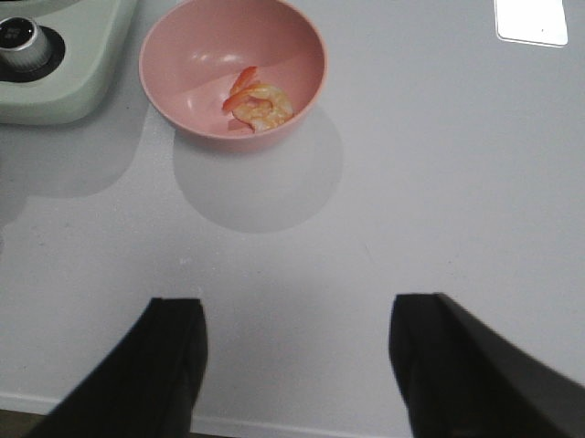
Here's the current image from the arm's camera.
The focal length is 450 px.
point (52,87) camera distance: 306 mm.
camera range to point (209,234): 334 mm.
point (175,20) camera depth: 339 mm.
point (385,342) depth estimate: 308 mm.
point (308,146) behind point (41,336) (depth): 65 mm.
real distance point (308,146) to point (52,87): 188 mm.
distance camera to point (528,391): 70 mm.
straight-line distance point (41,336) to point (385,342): 230 mm.
